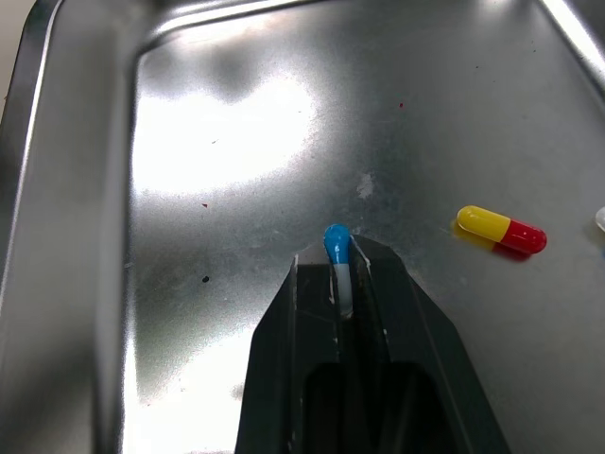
Tell me the distance between pixel (381,117) and pixel (107,94). Report lengths in inches. A rough figure will do. Just the number.
4

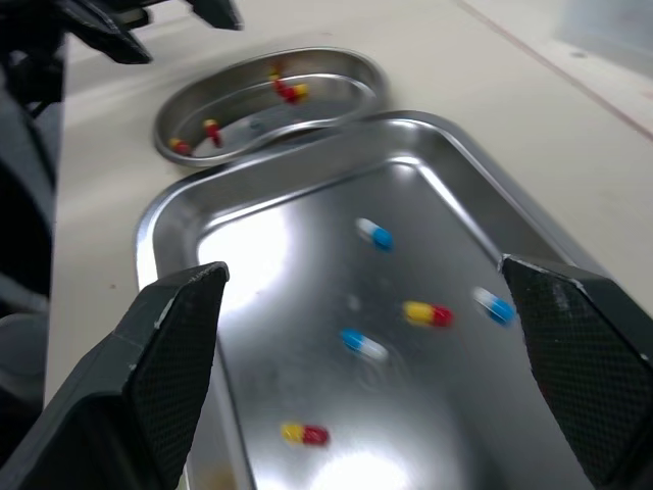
Tell me the distance between pixel (91,158) and pixel (89,98). Report lengths in inches. A rough figure will do. Just the number.
4

